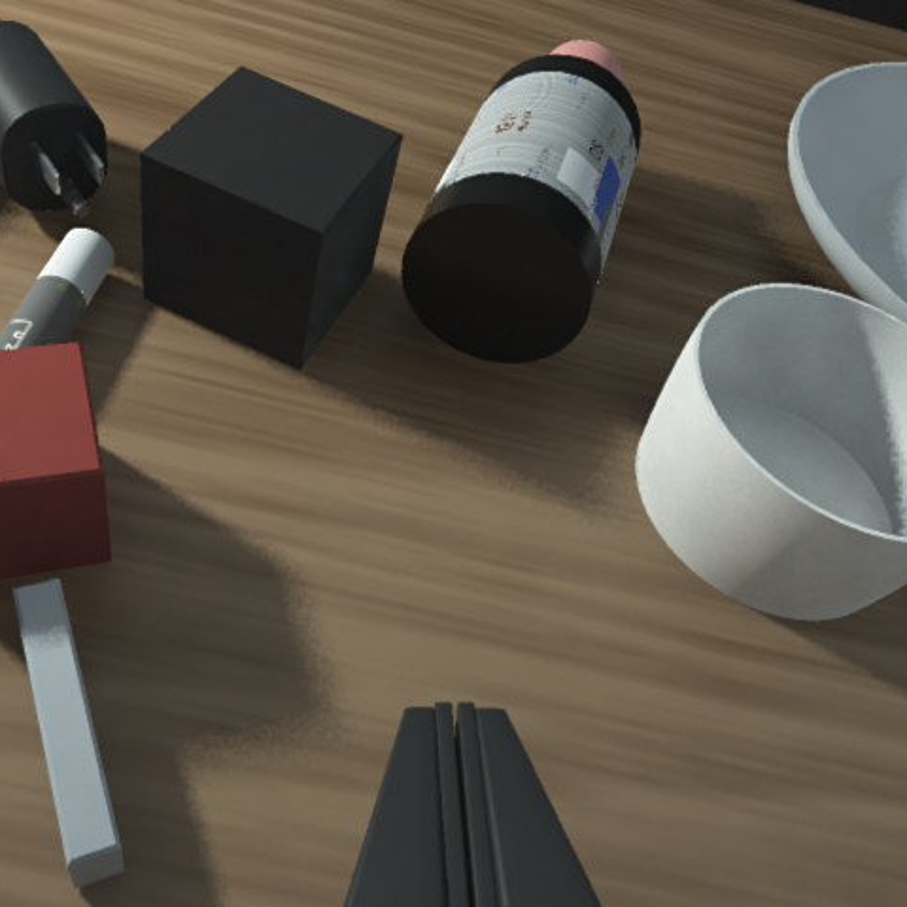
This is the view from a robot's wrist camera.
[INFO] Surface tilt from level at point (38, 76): 5°
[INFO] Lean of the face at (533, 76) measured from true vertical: 60°
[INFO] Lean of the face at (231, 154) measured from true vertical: 90°
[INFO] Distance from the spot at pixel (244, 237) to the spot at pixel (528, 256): 3 in
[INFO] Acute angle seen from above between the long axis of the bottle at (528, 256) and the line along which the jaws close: 71°
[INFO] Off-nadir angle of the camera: 40°
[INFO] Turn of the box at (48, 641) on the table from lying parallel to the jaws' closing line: 67°
